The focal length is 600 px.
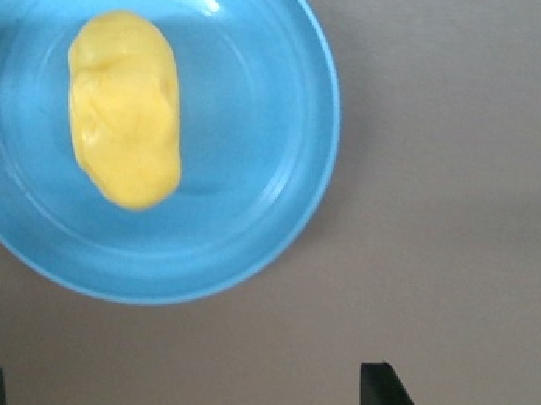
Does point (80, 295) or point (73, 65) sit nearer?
point (73, 65)

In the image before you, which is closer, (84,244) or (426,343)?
(84,244)

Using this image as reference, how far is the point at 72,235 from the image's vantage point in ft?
1.057

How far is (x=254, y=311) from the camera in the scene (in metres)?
0.349

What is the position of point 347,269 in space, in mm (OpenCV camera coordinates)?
(42, 37, 342)

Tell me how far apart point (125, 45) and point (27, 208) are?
0.382ft

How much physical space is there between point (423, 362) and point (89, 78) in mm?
246

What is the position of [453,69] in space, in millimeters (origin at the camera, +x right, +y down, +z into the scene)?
(92, -68, 309)

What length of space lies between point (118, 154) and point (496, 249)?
210 millimetres

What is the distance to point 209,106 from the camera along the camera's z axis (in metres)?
0.308

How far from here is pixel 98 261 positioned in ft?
1.062

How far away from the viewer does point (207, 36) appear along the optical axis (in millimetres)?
297

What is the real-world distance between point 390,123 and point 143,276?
154 mm

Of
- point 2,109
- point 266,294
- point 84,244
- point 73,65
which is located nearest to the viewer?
point 73,65

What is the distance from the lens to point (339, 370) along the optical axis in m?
0.362

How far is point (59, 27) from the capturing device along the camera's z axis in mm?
292

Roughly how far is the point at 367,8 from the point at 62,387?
0.278 meters

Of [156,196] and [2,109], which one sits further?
[2,109]

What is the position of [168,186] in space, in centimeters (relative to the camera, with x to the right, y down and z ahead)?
(-4.7, -0.7, 27.6)

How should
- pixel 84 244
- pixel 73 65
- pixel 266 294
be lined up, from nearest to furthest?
pixel 73 65, pixel 84 244, pixel 266 294

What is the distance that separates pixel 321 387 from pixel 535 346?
0.124 m

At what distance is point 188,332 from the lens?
35.2cm

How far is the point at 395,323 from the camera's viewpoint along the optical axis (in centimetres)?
35.3
